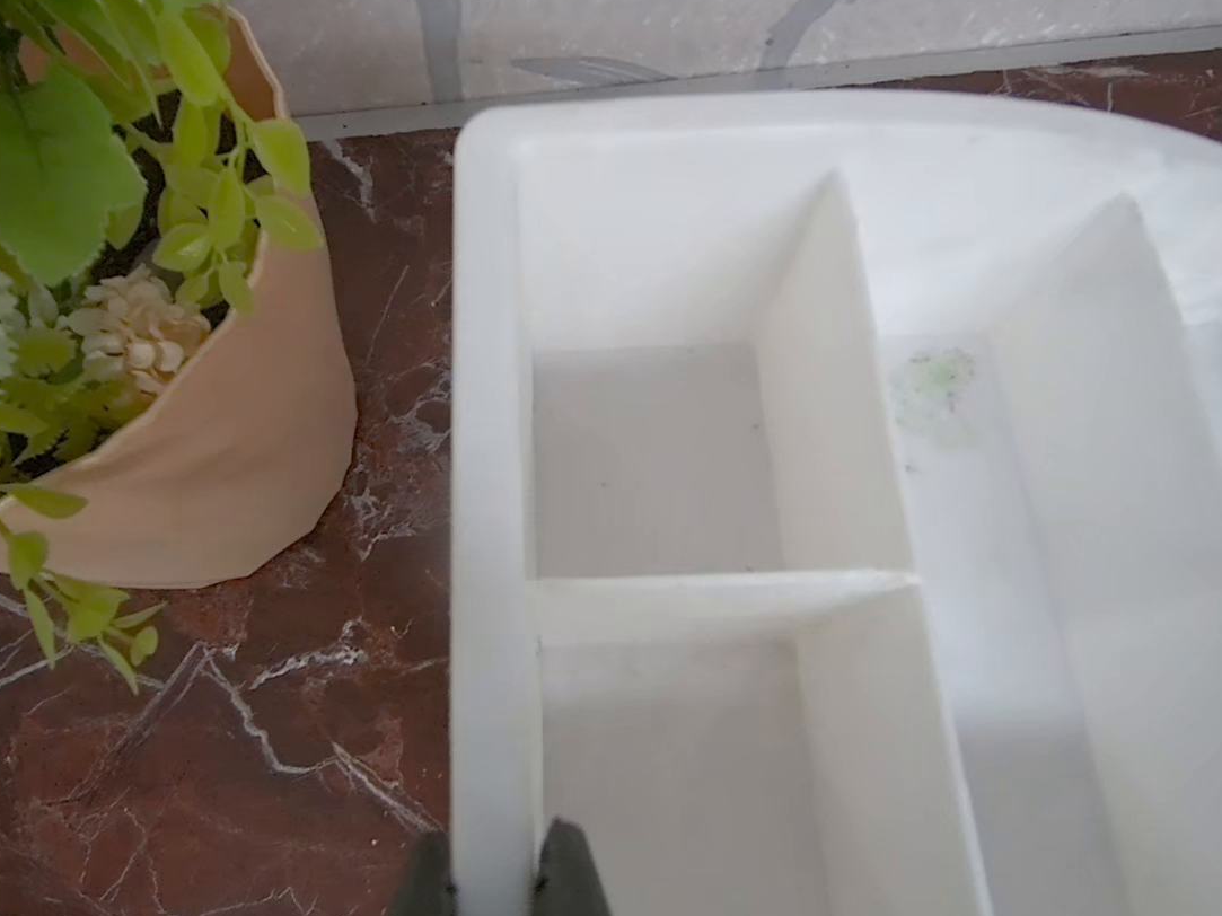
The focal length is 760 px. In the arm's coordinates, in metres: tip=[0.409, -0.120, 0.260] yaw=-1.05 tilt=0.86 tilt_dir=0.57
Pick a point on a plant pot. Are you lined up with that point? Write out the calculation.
Plant pot: at (209, 484)
Where the gripper would land if lowered straight down: (503, 869)
Offset right in the image ≈ -0.102 m
Offset up in the image ≈ 0.092 m
Image right, in the arm's axes = (cos(yaw), sin(yaw)) = (cos(-1.05), sin(-1.05)) = (0.498, -0.867)
Image up, in the arm's axes = (-sin(yaw), cos(yaw)) = (0.867, 0.498)
Move = offset right · image right + offset up · image up = -0.102 · (0.498, -0.867) + 0.092 · (0.867, 0.498) = (0.029, 0.134) m
Target = tip + move = (0.409, -0.120) + (0.029, 0.134) = (0.438, 0.014) m
Distance to move = √(0.029² + 0.134²) = 0.137 m
Lined up (within 0.02 m)? 0.137 ≥ 0.02, so no
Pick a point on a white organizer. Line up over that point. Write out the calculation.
White organizer: at (992, 634)
Where the gripper would land if lowered straight down: (503, 869)
Offset right in the image ≈ 0.100 m
Offset up in the image ≈ 0.035 m
Image right, in the arm's axes = (cos(yaw), sin(yaw)) = (cos(-1.05), sin(-1.05)) = (0.498, -0.867)
Image up, in the arm's axes = (-sin(yaw), cos(yaw)) = (0.867, 0.498)
Move = offset right · image right + offset up · image up = 0.100 · (0.498, -0.867) + 0.035 · (0.867, 0.498) = (0.080, -0.069) m
Target = tip + move = (0.409, -0.120) + (0.080, -0.069) = (0.489, -0.189) m
Distance to move = √(0.080² + (-0.069)²) = 0.106 m
Already lined up (within 0.02 m)? 0.106 ≥ 0.02, so no
